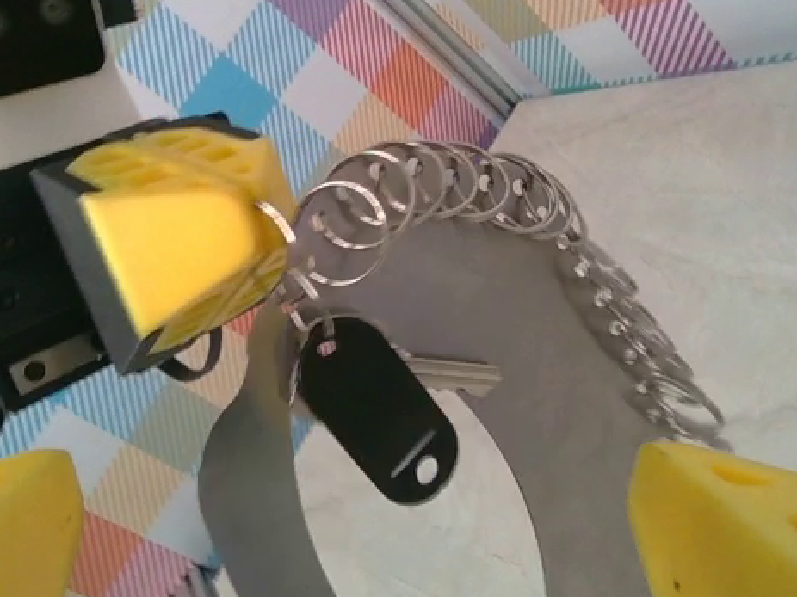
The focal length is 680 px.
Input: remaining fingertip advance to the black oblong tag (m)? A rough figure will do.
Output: 0.04
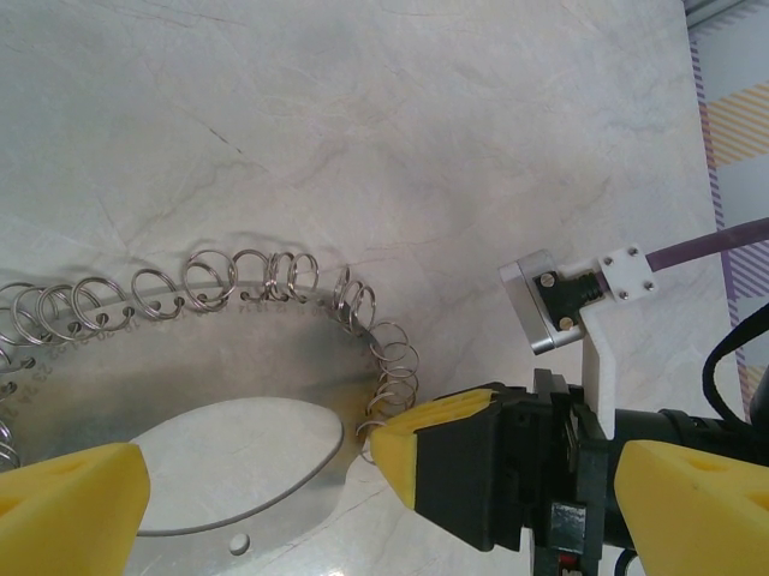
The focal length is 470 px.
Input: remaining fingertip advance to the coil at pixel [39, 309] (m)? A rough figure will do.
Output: 0.08
